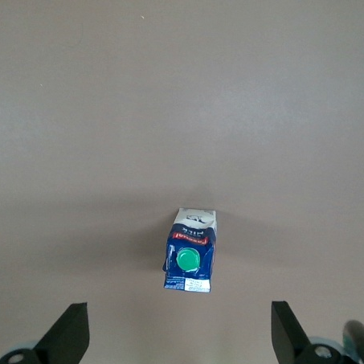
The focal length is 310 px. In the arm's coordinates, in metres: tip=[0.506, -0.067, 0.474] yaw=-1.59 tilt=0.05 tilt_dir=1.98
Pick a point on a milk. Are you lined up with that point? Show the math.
Milk: at (191, 258)
Going straight down, the gripper lands at: (203, 191)
Error right in the picture ~ -0.013 m
Error up in the picture ~ -0.069 m
Picture right, in the arm's axes = (cos(yaw), sin(yaw)) = (cos(-1.59), sin(-1.59)) = (-0.019, -1.000)
Picture up, in the arm's axes = (-sin(yaw), cos(yaw)) = (1.000, -0.019)
Move = error right * picture right + error up * picture up = -0.013 * (-0.019, -1.000) + (-0.069) * (1.000, -0.019) = (-0.069, 0.014) m
Target = tip + move = (0.506, -0.067) + (-0.069, 0.014) = (0.437, -0.053) m
Length of the move = sqrt((-0.069)**2 + 0.014**2) = 0.070 m
Lined up (within 0.02 m)? 0.070 >= 0.02, so no
